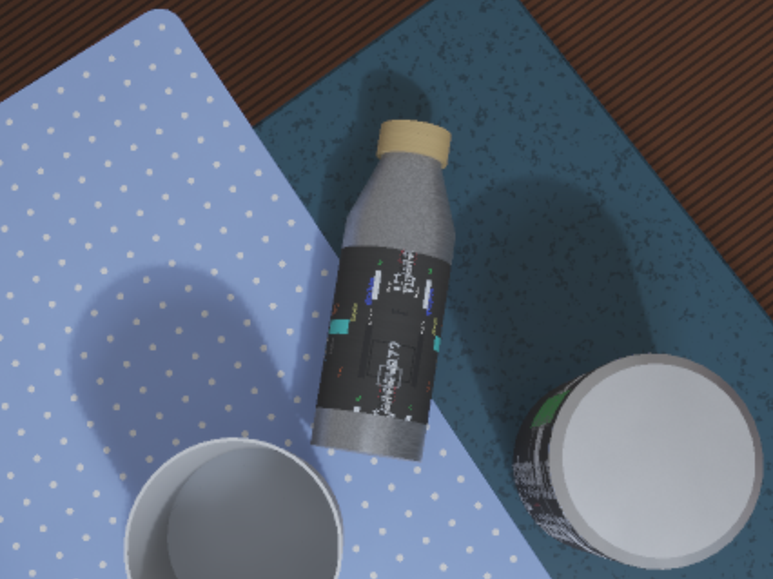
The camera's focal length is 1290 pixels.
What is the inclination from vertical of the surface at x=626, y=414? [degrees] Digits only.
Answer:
90
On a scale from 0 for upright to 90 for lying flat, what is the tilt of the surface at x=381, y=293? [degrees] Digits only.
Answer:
81
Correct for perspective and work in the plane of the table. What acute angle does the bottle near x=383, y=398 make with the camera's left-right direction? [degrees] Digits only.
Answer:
81
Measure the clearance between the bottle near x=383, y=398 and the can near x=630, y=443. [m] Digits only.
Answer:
0.039
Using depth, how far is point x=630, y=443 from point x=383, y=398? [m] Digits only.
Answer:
0.106
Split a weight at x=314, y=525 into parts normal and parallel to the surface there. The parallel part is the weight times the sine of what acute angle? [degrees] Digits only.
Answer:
0
